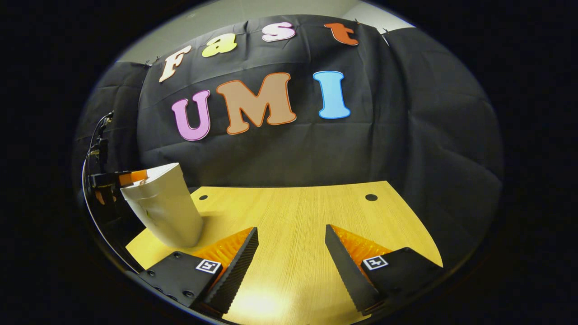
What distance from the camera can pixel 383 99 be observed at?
50.7 centimetres

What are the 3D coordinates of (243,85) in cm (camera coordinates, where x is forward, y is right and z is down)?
(57.2, -18.9, -49.1)

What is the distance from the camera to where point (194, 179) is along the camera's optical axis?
0.81 metres

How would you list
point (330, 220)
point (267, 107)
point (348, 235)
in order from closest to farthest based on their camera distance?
1. point (348, 235)
2. point (330, 220)
3. point (267, 107)

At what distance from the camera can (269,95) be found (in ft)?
1.92

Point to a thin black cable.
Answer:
[86, 180]

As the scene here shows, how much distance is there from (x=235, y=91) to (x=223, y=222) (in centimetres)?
66.8

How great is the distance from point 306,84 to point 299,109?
0.14 metres

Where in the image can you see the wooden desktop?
(253,305)

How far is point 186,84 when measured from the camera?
533 millimetres

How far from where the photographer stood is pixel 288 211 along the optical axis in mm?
549

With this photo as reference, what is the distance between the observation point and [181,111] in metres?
0.60

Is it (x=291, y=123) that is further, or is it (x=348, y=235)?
(x=291, y=123)

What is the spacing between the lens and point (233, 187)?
0.82m

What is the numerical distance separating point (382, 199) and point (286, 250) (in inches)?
18.23

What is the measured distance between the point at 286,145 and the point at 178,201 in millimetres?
528

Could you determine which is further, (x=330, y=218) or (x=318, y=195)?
(x=318, y=195)

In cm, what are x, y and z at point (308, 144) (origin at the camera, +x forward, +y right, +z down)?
(67.0, 12.0, -16.7)

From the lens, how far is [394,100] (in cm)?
49.3
